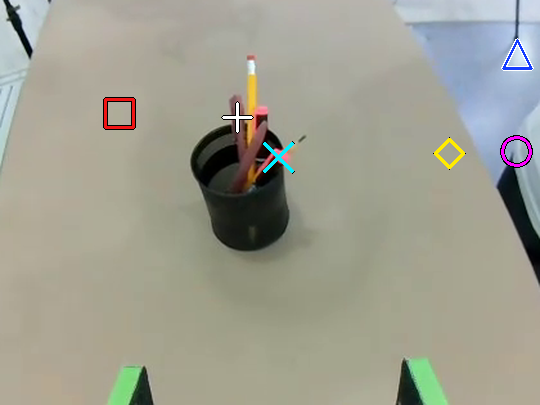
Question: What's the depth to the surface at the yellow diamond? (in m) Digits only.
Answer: 0.521

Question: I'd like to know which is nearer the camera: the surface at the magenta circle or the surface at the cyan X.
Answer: surface at the cyan X

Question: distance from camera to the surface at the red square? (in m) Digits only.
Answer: 0.599

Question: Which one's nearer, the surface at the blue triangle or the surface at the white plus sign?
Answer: surface at the white plus sign

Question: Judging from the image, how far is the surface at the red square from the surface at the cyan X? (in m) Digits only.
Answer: 0.317

